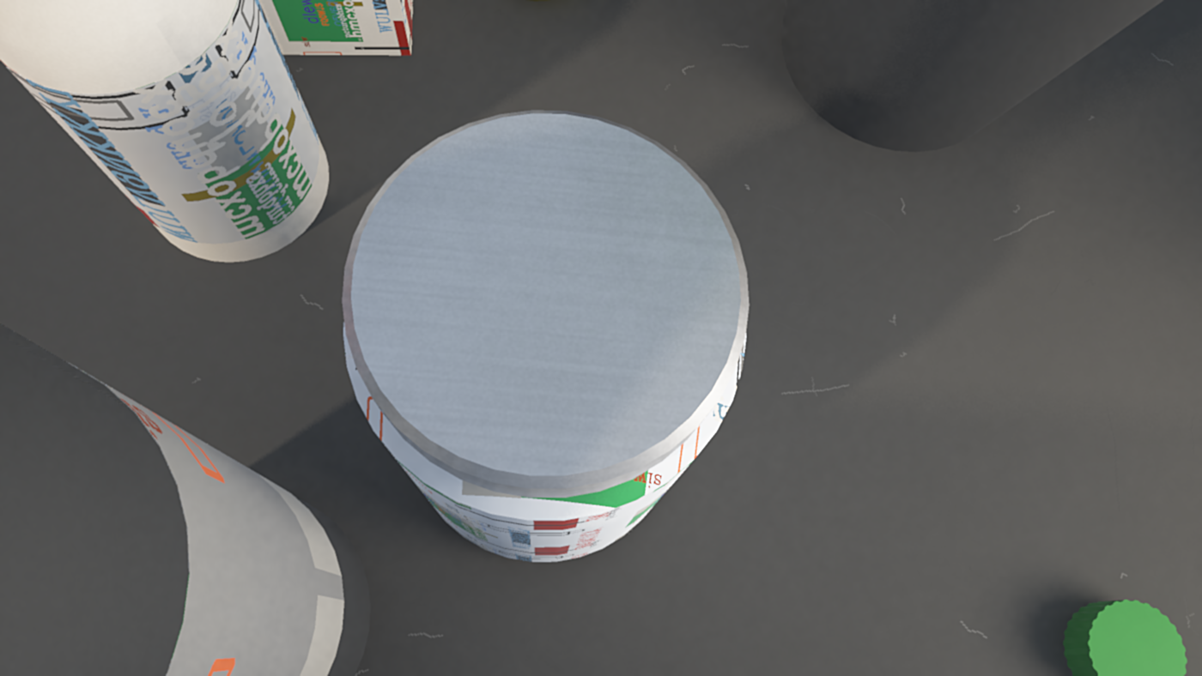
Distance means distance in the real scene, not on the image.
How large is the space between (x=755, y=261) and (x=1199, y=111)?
0.614 ft

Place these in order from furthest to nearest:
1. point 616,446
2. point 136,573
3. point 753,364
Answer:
point 753,364 → point 616,446 → point 136,573

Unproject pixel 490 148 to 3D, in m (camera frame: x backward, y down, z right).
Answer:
(-0.180, -0.037, -0.022)

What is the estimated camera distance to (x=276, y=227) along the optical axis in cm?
29.4

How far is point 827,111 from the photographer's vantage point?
33.0cm

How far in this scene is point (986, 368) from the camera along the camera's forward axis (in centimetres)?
31.0

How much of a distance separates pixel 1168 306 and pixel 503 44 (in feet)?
0.84

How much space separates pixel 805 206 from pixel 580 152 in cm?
16.3

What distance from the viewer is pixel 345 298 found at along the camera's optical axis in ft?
0.56

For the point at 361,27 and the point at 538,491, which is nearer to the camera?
the point at 538,491

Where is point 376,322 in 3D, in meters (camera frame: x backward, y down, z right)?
(-0.168, -0.003, -0.041)

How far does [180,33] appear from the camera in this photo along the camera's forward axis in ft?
0.68

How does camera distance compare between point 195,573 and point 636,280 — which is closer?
point 195,573

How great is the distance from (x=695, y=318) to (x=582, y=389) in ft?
0.08

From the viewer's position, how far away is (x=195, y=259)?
11.96 inches

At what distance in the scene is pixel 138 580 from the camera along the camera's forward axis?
11.5 centimetres

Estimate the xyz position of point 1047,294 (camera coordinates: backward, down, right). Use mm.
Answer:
(-320, -15, 156)

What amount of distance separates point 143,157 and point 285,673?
0.450ft

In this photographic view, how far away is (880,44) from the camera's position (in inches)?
10.82

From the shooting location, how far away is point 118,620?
109 mm

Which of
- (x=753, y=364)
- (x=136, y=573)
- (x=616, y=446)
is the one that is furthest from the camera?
(x=753, y=364)

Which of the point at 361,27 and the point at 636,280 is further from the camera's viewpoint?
the point at 361,27

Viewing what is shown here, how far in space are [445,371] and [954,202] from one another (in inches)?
9.14
